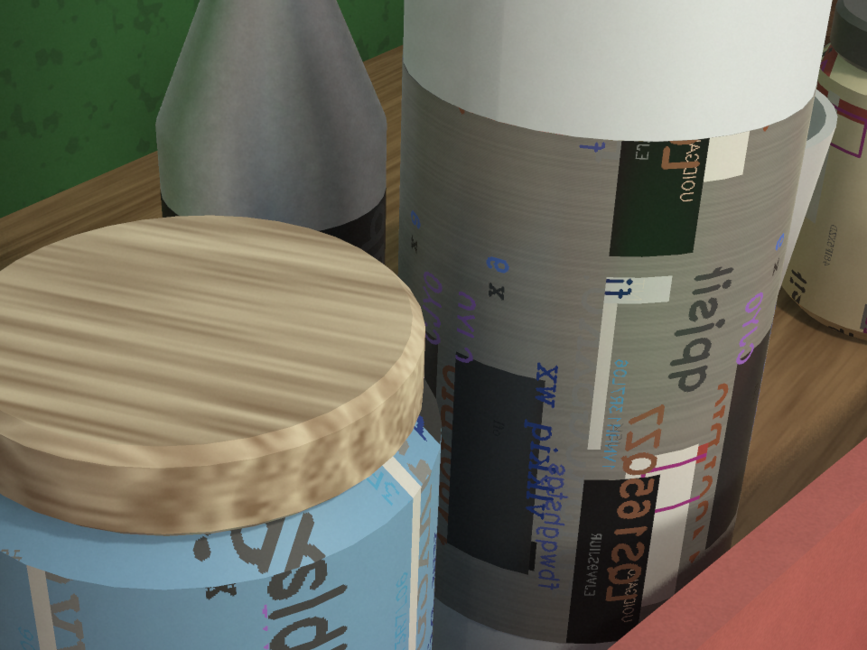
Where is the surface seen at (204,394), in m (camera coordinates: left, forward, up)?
(0.032, 0.186, -0.010)

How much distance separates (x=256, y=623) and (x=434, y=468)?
38mm

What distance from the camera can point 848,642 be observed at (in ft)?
0.95

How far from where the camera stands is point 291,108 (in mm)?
288

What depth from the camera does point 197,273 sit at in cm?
21.6

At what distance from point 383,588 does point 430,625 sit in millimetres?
30

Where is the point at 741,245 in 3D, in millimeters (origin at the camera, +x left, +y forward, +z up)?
(-54, 235, 14)

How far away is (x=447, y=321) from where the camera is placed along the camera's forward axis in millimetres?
250

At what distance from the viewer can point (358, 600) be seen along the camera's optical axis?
197 millimetres

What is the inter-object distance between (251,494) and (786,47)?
0.11 metres

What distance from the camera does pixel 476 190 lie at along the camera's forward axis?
232 mm

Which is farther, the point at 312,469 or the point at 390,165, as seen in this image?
the point at 390,165

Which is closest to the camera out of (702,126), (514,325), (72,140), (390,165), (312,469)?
(312,469)

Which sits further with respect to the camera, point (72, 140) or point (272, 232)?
point (72, 140)

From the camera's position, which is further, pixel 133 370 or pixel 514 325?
pixel 514 325

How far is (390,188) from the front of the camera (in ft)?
1.81

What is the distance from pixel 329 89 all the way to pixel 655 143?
0.10 meters

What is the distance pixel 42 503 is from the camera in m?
0.18

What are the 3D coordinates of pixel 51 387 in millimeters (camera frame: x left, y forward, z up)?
(53, 187, -9)

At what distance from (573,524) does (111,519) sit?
0.347 feet

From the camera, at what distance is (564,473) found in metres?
0.25

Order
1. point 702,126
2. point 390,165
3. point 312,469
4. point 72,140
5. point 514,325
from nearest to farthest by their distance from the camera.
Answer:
point 312,469 < point 702,126 < point 514,325 < point 72,140 < point 390,165

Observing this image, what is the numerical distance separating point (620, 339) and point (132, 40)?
364 mm
